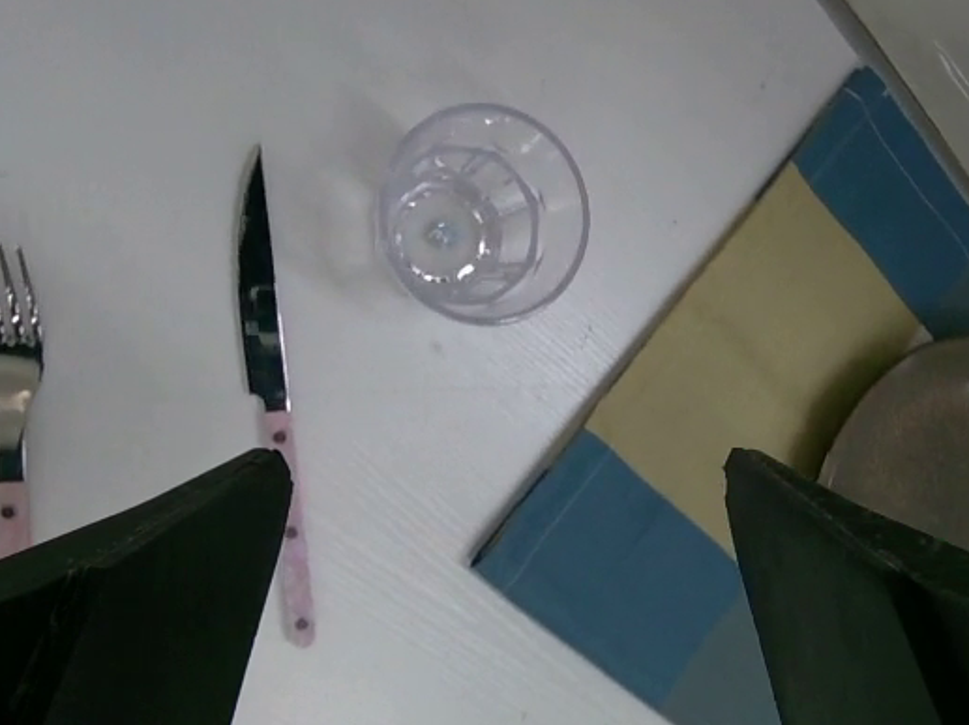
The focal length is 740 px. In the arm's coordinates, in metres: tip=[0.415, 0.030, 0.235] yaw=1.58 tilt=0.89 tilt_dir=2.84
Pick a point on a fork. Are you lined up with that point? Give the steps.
Fork: at (10, 343)
Where the gripper would land, going straight down: (366, 393)
Gap right in the picture ≈ -0.146 m
Gap up in the picture ≈ 0.025 m
Picture right, in the arm's axes = (cos(yaw), sin(yaw)) = (cos(1.58), sin(1.58)) = (-0.009, 1.000)
Picture up, in the arm's axes = (-sin(yaw), cos(yaw)) = (-1.000, -0.009)
Move = gap right × picture right + gap up × picture up = -0.146 × (-0.009, 1.000) + 0.025 × (-1.000, -0.009) = (-0.024, -0.146) m
Target = tip + move = (0.415, 0.030) + (-0.024, -0.146) = (0.391, -0.116) m
Length of the move = √((-0.024)² + (-0.146)²) = 0.148 m
Lined up (within 0.02 m)? 0.148 ≥ 0.02, so no
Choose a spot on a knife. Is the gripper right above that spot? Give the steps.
Knife: at (255, 261)
Where the gripper would land, going straight down: (366, 393)
Gap right in the picture ≈ -0.048 m
Gap up in the picture ≈ 0.061 m
Picture right, in the arm's axes = (cos(yaw), sin(yaw)) = (cos(1.58), sin(1.58)) = (-0.009, 1.000)
Picture up, in the arm's axes = (-sin(yaw), cos(yaw)) = (-1.000, -0.009)
Move = gap right × picture right + gap up × picture up = -0.048 × (-0.009, 1.000) + 0.061 × (-1.000, -0.009) = (-0.061, -0.049) m
Target = tip + move = (0.415, 0.030) + (-0.061, -0.049) = (0.354, -0.019) m
Length of the move = √((-0.061)² + (-0.049)²) = 0.078 m
Lined up (within 0.02 m)? 0.078 ≥ 0.02, so no
